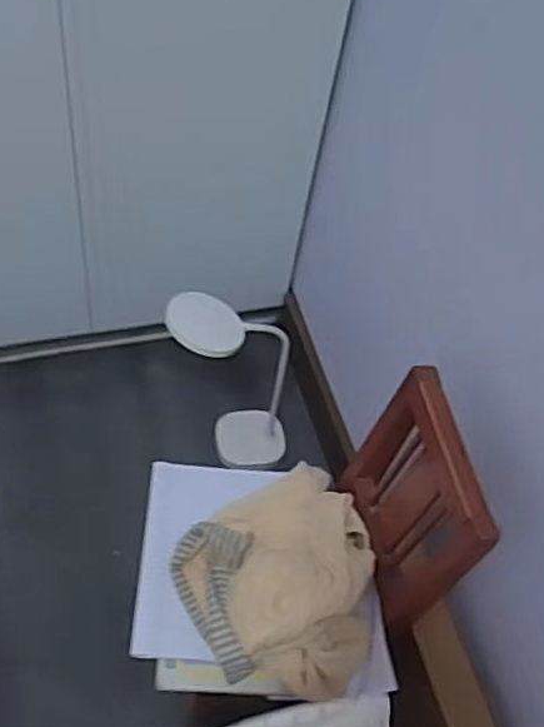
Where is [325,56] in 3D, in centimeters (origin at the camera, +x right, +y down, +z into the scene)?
(9.4, -56.2, 152.0)

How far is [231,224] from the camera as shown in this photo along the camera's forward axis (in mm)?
1701

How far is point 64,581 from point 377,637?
66.3 centimetres

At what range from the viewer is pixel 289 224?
66.96 inches

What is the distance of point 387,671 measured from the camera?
3.309 ft

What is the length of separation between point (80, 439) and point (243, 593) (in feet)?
2.129

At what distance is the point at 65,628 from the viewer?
4.500 ft

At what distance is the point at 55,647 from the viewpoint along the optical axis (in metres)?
1.352

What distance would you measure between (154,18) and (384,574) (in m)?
1.099

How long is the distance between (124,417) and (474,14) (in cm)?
95.6

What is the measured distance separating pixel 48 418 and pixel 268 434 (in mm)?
450

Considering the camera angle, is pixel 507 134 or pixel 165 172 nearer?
pixel 507 134

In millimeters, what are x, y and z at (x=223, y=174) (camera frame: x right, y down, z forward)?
(-108, -386, 1656)

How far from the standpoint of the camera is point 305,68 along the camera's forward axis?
1540 millimetres

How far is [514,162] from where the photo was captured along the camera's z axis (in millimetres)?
900

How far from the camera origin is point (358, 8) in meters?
1.184

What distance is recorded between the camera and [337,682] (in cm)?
97.8

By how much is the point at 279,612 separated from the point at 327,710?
37.9 cm

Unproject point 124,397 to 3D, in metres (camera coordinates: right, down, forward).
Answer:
(-0.309, 0.076, 1.564)
